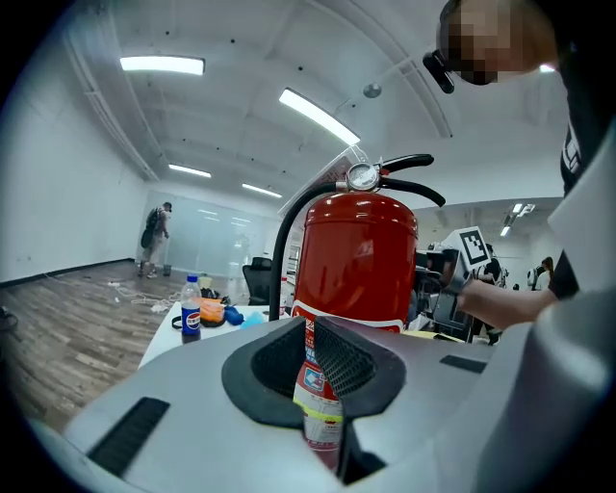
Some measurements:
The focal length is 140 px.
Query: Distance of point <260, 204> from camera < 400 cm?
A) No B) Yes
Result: A) No
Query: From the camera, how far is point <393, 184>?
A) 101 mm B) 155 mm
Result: B) 155 mm
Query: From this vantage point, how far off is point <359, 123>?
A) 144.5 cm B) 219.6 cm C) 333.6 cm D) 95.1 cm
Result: B) 219.6 cm
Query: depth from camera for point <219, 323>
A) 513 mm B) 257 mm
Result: A) 513 mm
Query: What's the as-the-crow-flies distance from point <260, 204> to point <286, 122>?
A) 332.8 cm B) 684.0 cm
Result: A) 332.8 cm
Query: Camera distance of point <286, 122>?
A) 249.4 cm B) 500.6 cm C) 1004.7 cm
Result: A) 249.4 cm
